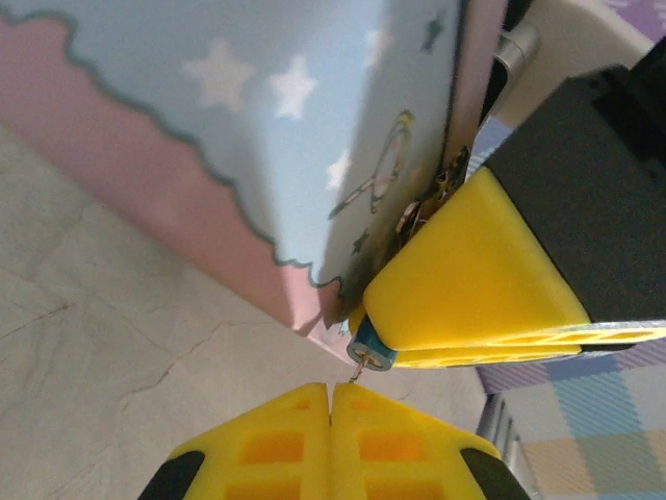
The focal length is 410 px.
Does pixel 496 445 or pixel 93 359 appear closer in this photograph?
pixel 93 359

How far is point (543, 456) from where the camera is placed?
24.35 inches

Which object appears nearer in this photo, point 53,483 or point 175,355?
point 53,483

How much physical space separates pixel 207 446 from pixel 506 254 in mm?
62

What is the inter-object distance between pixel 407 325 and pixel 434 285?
1.0 centimetres

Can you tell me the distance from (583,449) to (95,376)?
67.7cm

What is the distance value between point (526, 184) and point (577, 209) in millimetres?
11

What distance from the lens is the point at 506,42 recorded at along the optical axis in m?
0.121

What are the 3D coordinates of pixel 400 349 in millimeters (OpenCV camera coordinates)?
(16, 21, 89)

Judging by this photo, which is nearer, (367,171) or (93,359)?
(367,171)

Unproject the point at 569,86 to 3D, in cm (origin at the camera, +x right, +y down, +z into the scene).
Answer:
(5.3, -3.6, 8.8)

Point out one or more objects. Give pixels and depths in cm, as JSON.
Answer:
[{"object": "padlock", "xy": [372, 354], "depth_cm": 9.3}, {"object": "tilted cartoon tin", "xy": [260, 125], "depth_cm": 4.9}]

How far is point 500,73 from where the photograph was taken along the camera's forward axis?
13.3 centimetres

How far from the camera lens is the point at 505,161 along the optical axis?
8.1 cm

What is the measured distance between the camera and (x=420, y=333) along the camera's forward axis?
0.085m

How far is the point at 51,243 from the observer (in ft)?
0.560

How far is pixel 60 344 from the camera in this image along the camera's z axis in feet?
0.529

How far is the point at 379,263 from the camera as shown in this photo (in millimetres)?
106
